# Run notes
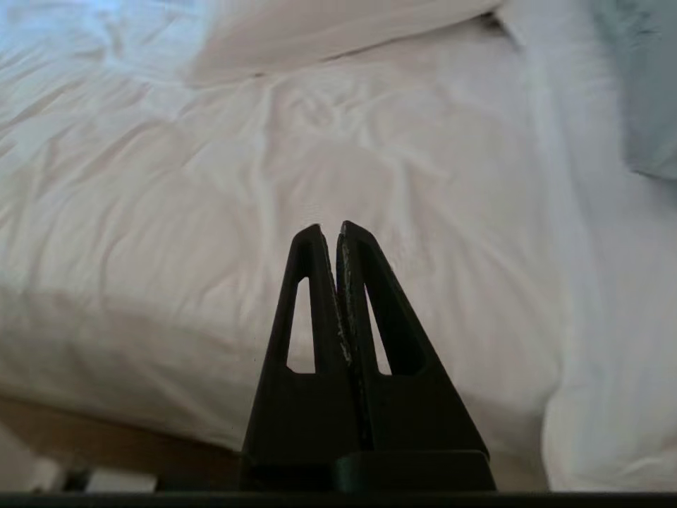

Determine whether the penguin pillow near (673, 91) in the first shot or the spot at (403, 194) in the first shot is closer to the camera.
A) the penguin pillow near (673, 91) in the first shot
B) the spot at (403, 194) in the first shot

A

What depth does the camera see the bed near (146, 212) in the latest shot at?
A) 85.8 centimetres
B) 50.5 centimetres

B

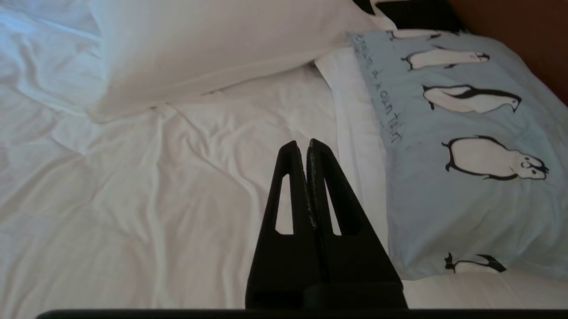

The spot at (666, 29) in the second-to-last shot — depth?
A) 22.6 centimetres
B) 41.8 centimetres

B

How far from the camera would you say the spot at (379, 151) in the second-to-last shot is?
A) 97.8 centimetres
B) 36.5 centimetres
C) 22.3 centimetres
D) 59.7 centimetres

D

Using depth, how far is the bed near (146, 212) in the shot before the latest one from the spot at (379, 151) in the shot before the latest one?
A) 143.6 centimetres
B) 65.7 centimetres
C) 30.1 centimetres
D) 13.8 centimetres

C

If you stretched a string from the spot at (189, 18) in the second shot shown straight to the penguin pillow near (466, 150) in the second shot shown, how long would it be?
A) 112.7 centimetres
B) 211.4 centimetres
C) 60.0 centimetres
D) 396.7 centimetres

C

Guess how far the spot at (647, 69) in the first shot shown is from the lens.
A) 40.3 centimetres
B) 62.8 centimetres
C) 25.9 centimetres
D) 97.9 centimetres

A

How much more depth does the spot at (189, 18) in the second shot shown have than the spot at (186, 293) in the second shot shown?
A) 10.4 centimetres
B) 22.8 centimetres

B

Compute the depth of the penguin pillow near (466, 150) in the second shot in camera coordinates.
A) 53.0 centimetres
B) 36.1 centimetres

B

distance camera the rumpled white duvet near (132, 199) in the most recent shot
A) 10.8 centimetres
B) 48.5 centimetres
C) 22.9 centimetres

B

